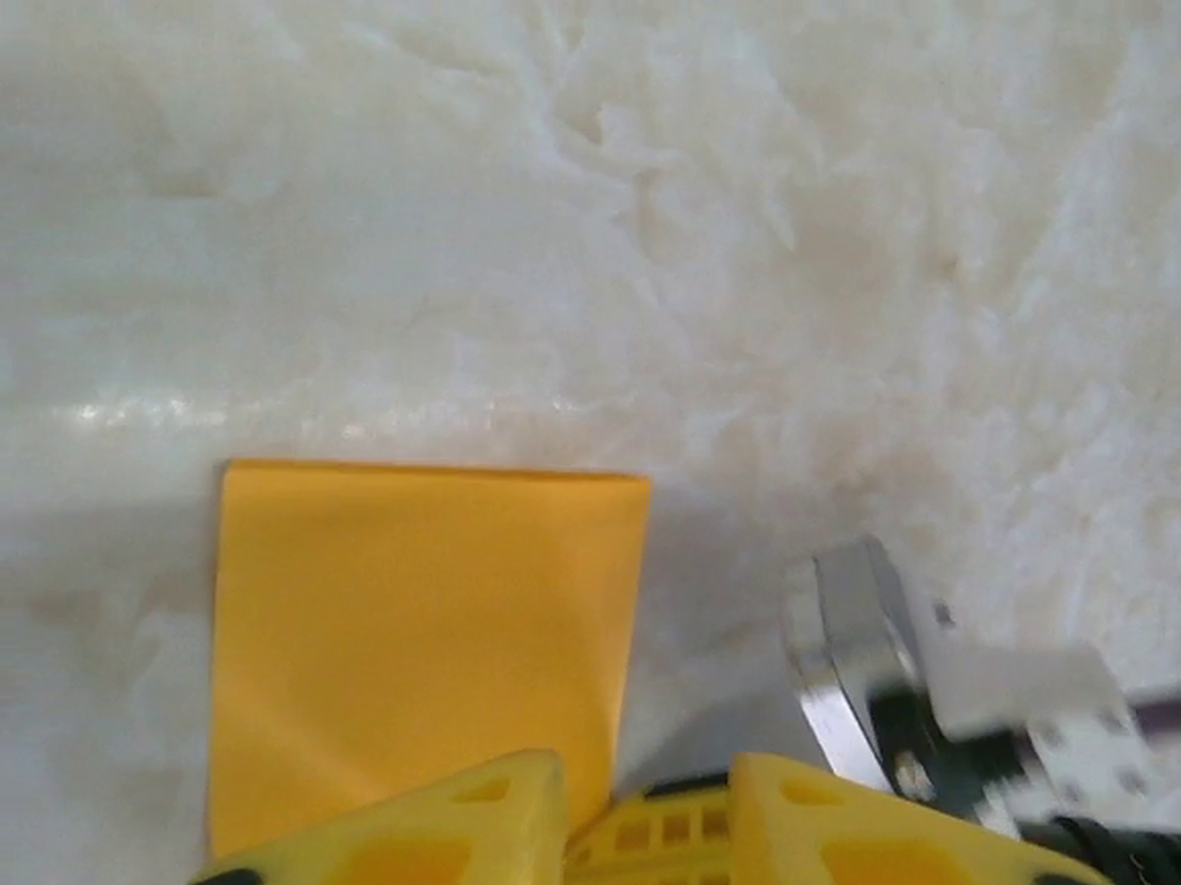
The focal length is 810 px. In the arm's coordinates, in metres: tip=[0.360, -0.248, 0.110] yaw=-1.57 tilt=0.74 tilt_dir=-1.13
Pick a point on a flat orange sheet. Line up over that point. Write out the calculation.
Flat orange sheet: at (419, 634)
Going straight down, the gripper lands at: (350, 601)
Gap right in the image ≈ 0.015 m
Gap up in the image ≈ -0.010 m
Image right, in the arm's axes = (cos(yaw), sin(yaw)) = (cos(-1.57), sin(-1.57)) = (0.001, -1.000)
Image up, in the arm's axes = (-sin(yaw), cos(yaw)) = (1.000, 0.001)
Move = gap right × image right + gap up × image up = 0.015 × (0.001, -1.000) + (-0.010) × (1.000, 0.001) = (-0.010, -0.015) m
Target = tip + move = (0.360, -0.248) + (-0.010, -0.015) = (0.350, -0.263) m
Distance to move = √((-0.010)² + (-0.015)²) = 0.018 m
Lined up to begin with (within 0.02 m)? 0.018 < 0.02, so yes
